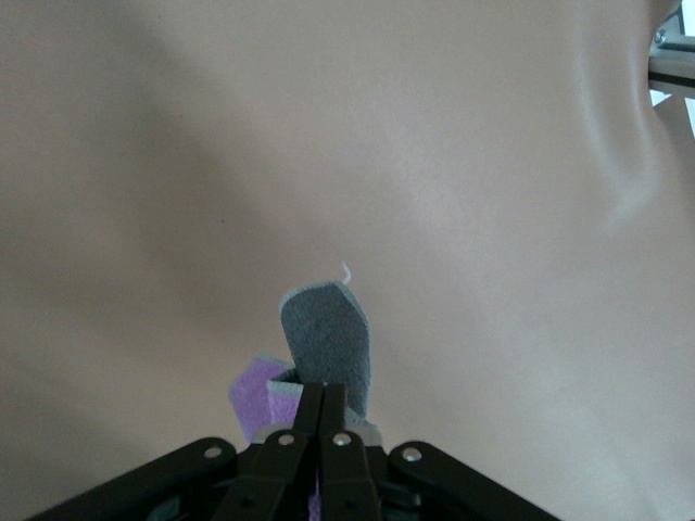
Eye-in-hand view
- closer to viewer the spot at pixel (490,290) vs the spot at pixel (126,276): the spot at pixel (126,276)
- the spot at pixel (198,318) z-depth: 50.6 centimetres
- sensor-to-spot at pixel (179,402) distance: 56.6 centimetres
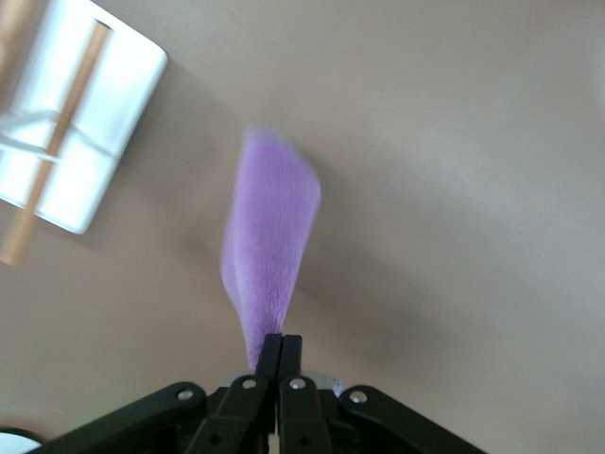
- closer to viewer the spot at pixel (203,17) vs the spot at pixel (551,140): the spot at pixel (203,17)
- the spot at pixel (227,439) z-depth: 8.7 centimetres
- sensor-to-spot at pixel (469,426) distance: 64.2 centimetres
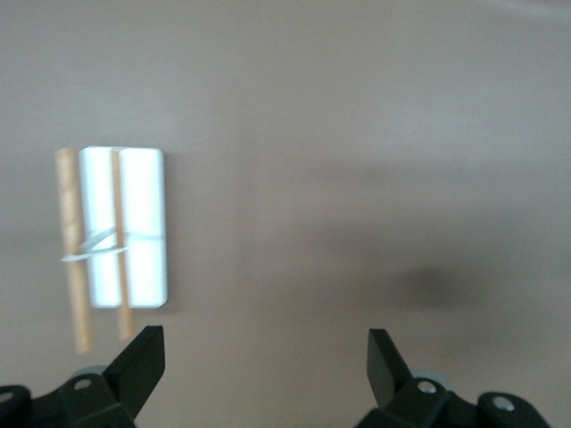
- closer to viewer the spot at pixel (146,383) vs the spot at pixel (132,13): the spot at pixel (146,383)
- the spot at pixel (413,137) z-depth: 52.6 centimetres
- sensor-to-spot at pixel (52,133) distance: 47.9 centimetres
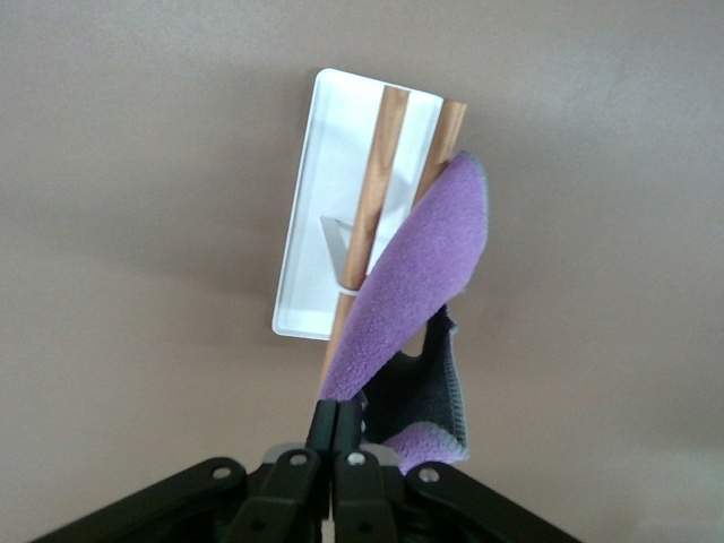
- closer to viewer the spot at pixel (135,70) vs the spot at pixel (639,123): the spot at pixel (135,70)
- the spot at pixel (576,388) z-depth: 52.6 centimetres
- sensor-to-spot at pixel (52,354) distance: 40.4 centimetres
